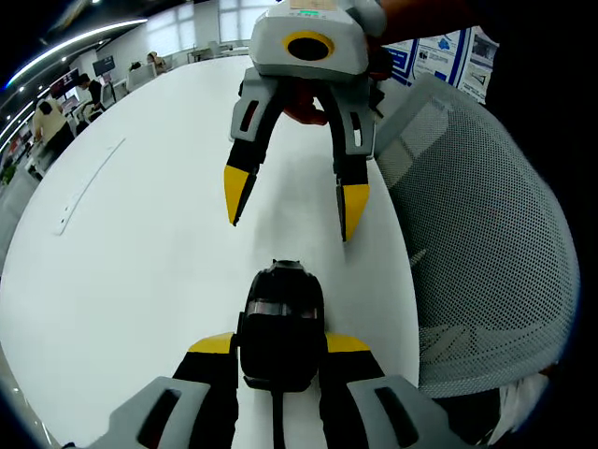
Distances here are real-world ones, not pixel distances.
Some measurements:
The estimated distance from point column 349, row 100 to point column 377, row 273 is 16.8 cm.
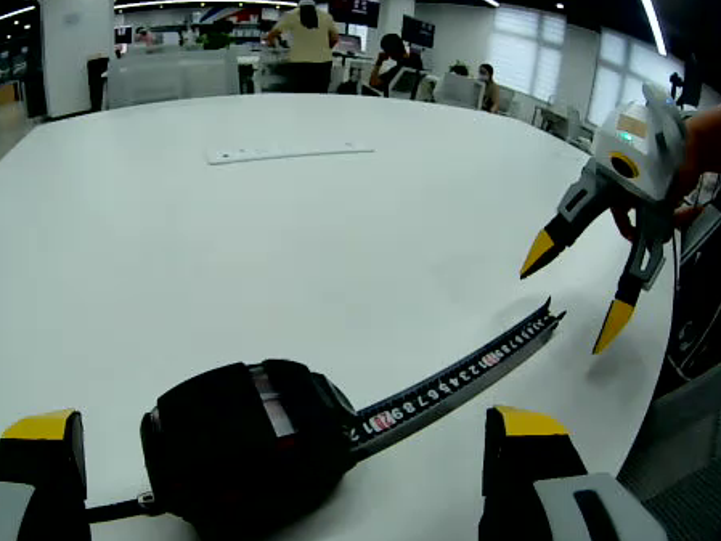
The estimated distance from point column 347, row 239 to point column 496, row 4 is 693.7 cm.
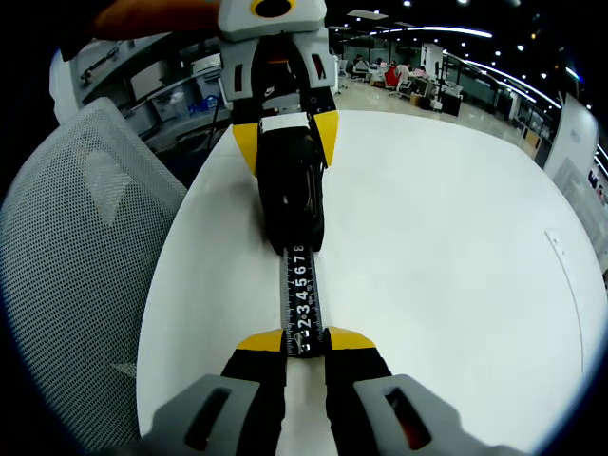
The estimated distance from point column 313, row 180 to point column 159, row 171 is 22.1 cm.
